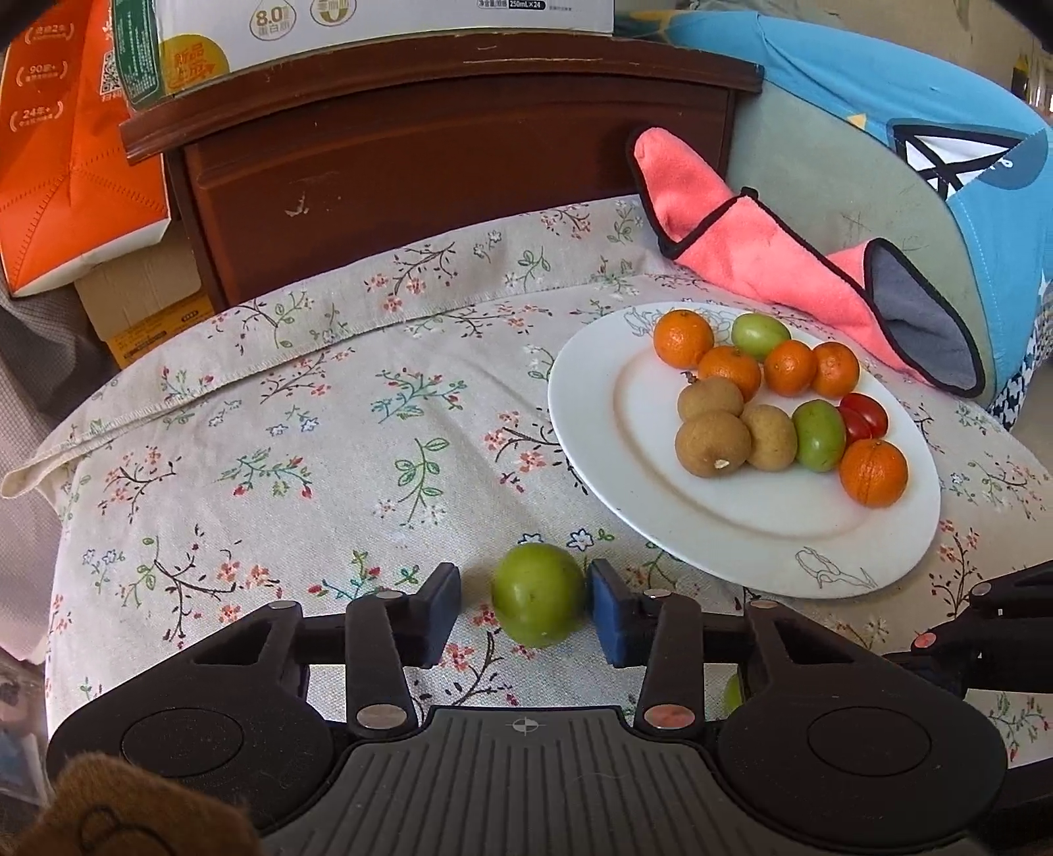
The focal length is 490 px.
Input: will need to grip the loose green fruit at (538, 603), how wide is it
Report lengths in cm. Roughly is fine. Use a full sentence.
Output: The breadth of the loose green fruit at (538, 603) is about 3 cm.
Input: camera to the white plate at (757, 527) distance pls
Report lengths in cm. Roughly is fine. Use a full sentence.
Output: The distance between the lens and the white plate at (757, 527) is 18 cm.
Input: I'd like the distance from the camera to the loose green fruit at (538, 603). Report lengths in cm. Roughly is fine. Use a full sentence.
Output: Along the camera's viewing axis, the loose green fruit at (538, 603) is 14 cm out.
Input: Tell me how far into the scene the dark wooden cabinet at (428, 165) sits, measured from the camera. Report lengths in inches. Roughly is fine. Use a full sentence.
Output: The dark wooden cabinet at (428, 165) appears at a camera distance of 11 in.
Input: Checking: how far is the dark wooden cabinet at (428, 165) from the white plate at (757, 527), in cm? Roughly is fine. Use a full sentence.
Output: The straight-line distance between the dark wooden cabinet at (428, 165) and the white plate at (757, 527) is 28 cm.
